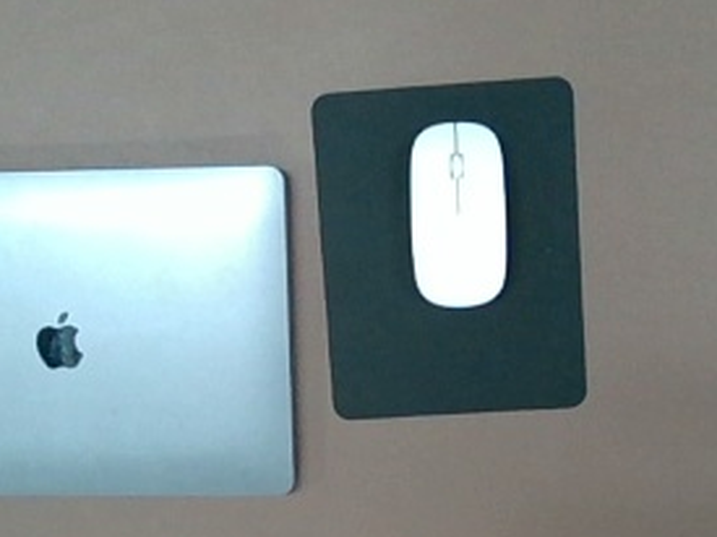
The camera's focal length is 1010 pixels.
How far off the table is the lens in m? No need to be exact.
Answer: around 0.65 m
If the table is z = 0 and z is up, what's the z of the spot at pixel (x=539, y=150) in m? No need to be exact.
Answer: around 0.00 m
